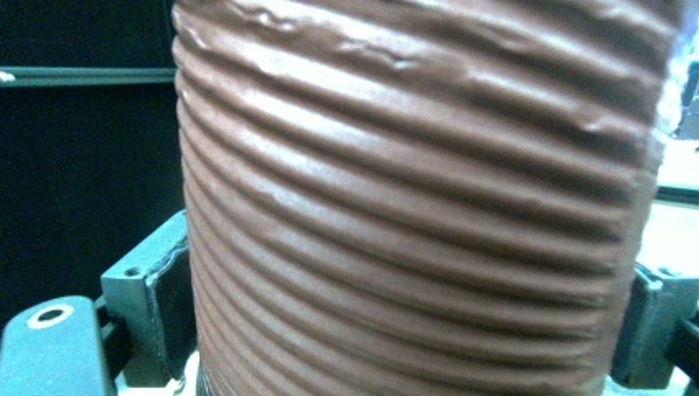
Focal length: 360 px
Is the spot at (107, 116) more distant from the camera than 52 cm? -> yes
